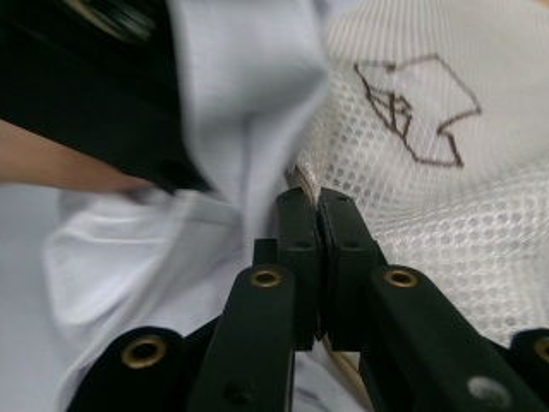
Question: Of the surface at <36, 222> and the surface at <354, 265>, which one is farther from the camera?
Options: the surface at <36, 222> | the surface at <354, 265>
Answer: the surface at <36, 222>

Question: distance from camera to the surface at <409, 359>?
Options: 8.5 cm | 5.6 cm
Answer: 5.6 cm

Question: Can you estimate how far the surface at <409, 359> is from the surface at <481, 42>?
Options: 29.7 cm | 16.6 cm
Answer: 29.7 cm

